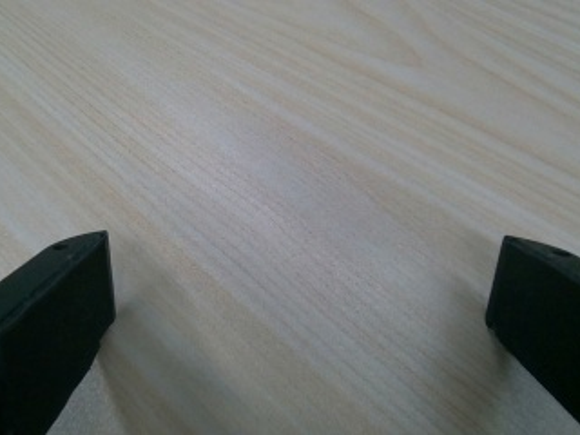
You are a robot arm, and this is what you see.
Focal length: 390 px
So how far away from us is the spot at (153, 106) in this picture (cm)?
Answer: Close to 12.7 centimetres.
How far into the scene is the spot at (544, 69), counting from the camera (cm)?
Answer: Around 14.5 centimetres.
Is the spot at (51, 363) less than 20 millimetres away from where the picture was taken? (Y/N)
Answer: N
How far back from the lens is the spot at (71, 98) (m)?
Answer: It's 0.127 metres away.
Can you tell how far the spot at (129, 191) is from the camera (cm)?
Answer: It's about 11.3 centimetres away.
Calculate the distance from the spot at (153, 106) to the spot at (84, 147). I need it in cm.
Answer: Straight line: 2.6 centimetres.
